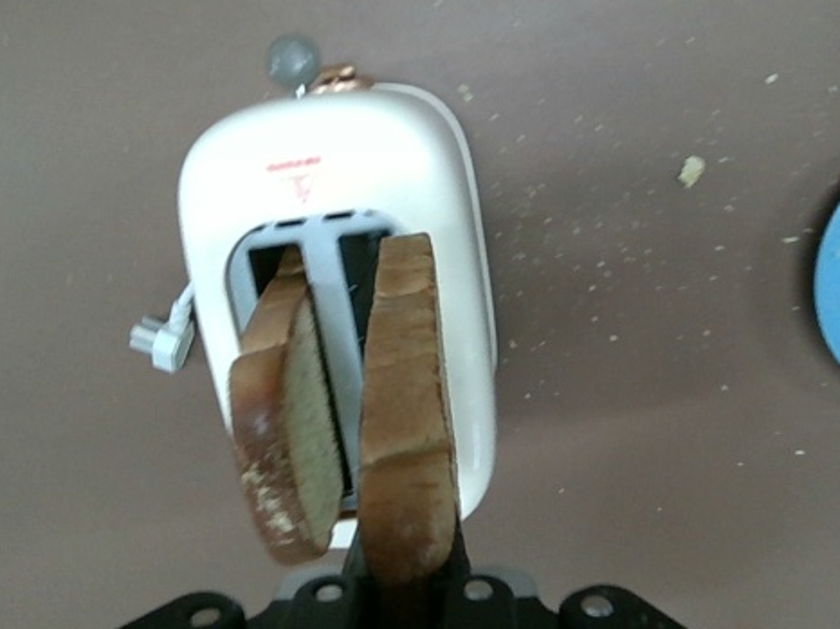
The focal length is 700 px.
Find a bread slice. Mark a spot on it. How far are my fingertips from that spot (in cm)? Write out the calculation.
Where the fingertips would meet: pixel (413, 537), depth ≈ 16.4 cm
Bread slice: pixel (289, 458), depth ≈ 25.9 cm
Ahead = object depth − fingertip depth = 25.9 − 16.4 = 9.5 cm
Right of the fingertips ≈ -5.2 cm
Down from the fingertips ≈ 0.7 cm
Total distance = √(ahead² + right² + down²) = √(9.5² + (-5.2)² + 0.7²) = 10.9 cm
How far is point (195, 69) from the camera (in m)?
0.443
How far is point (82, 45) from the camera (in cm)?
44.0
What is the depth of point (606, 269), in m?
0.473
